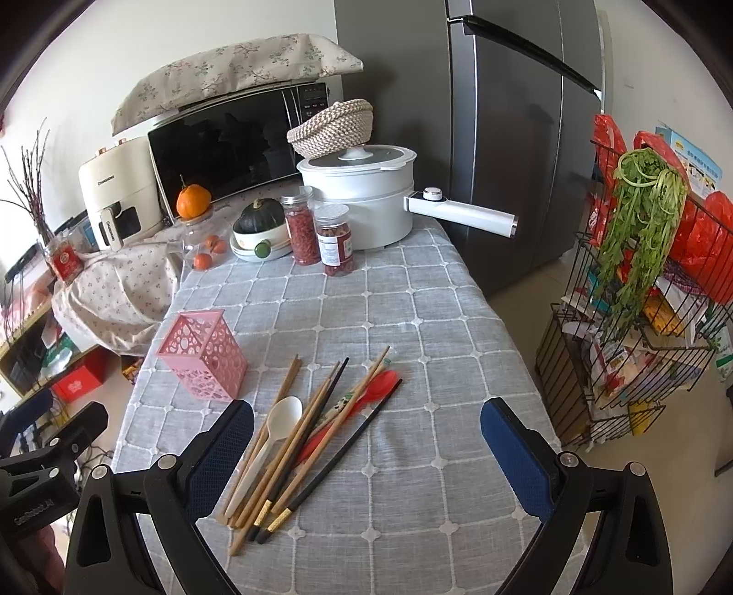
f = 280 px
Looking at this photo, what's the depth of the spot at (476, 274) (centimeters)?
73.2 cm
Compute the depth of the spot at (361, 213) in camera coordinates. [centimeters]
47.2 cm
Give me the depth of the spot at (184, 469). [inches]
2.4 in
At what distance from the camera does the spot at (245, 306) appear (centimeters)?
45.7 cm
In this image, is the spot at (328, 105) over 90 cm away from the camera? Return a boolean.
False
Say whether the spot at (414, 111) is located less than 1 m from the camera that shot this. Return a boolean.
True
